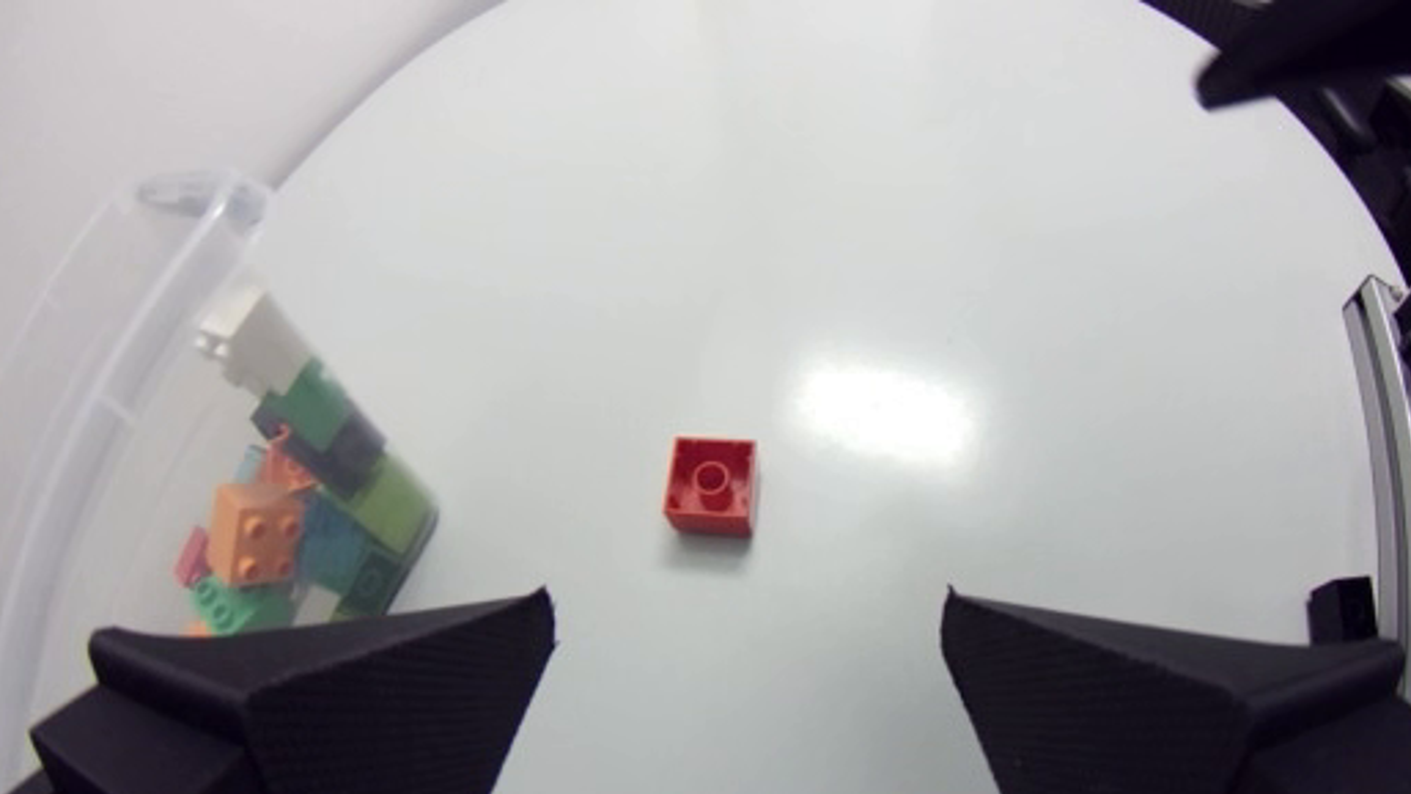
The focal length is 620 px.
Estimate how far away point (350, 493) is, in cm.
20.2
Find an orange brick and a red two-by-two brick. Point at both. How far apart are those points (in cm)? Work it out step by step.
Orange brick: at (256, 512), depth ≈ 15.9 cm
Red two-by-two brick: at (706, 504), depth ≈ 23.5 cm
Gap in the image plane ≈ 14.7 cm
Depth gap = 23.5 − 15.9 = 7.6 cm
Distance = √(gap in the image plane² + depth gap²) = √(14.7² + 7.6²) = 16.5 cm
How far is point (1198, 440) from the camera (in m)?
0.236
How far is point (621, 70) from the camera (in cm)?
42.2
